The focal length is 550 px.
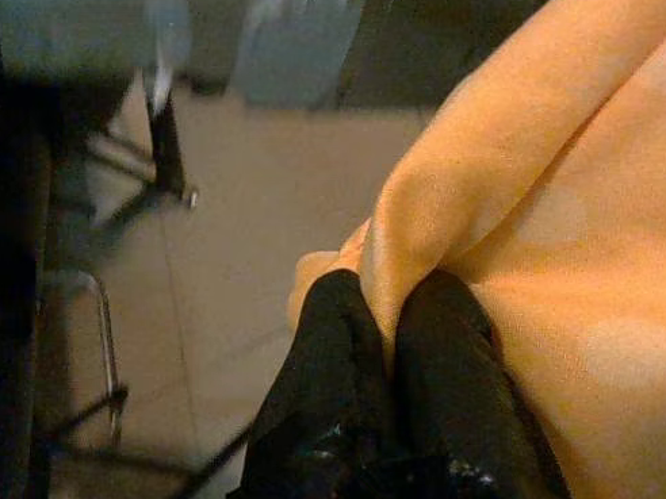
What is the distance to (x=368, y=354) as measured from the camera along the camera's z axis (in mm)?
69

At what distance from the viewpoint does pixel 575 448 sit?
0.233 feet

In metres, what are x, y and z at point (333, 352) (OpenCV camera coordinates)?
(0.000, 0.013, 0.068)

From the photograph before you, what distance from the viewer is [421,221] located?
7.7cm

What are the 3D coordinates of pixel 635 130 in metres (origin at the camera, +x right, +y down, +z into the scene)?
(0.043, -0.017, 0.077)

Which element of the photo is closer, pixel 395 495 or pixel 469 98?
pixel 395 495

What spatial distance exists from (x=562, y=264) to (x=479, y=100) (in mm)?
27

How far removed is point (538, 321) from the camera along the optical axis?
79mm

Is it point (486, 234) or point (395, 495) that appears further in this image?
point (486, 234)

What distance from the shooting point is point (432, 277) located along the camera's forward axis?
0.255 ft

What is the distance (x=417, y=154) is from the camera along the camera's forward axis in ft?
0.259

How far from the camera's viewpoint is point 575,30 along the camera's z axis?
0.075m

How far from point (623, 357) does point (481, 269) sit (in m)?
0.024

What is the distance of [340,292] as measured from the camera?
0.252ft

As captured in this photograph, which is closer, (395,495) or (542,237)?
(395,495)

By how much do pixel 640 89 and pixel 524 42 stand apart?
0.017m

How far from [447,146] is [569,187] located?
0.067 feet

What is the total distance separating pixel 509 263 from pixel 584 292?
12 mm

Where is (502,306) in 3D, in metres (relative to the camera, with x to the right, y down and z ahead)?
(0.025, 0.008, 0.082)

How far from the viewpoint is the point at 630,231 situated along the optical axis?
7.9 cm
